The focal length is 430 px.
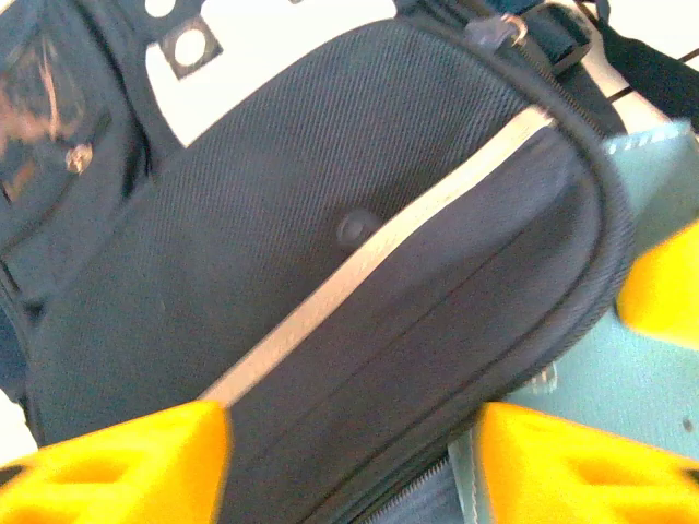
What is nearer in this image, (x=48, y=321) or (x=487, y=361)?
(x=487, y=361)

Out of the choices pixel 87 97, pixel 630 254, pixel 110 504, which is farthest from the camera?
pixel 87 97

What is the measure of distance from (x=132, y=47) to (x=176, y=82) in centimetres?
4.0

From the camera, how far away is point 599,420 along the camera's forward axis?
0.104m

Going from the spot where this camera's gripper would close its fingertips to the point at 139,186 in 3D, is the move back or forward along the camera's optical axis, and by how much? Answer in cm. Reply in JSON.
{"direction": "forward", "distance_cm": 9.6}

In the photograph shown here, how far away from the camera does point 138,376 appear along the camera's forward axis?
16.9cm

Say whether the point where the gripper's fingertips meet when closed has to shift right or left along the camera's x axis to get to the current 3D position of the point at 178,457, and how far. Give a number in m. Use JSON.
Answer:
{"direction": "left", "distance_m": 0.029}

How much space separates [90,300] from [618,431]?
19.4 cm

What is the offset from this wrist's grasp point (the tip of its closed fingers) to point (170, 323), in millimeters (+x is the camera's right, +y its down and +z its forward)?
(-70, -11, 73)

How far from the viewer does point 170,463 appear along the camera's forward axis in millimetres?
68

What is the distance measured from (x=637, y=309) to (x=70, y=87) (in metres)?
0.268

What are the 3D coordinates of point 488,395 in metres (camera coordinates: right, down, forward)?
(0.031, 0.029, 0.095)

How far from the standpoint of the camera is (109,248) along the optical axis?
18.3cm

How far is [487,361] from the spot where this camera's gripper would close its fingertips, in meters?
0.032

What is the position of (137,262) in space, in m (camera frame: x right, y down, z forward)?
(-0.086, -0.001, 0.175)

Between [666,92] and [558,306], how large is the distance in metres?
0.220

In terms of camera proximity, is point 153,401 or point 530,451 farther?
point 153,401

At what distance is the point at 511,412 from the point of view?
0.083 meters

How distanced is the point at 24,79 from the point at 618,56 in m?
0.337

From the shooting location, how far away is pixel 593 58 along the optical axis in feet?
0.821

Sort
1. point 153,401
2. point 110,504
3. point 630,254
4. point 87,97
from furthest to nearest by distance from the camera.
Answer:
point 87,97 > point 153,401 > point 630,254 > point 110,504

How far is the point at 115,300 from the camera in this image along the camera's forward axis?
7.00 inches

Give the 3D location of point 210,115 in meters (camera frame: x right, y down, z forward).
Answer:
(-0.057, -0.062, 0.178)

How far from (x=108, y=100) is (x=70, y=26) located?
0.067 m

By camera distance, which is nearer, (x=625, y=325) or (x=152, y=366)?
(x=625, y=325)

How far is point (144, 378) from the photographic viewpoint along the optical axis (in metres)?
0.168

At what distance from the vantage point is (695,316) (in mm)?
89
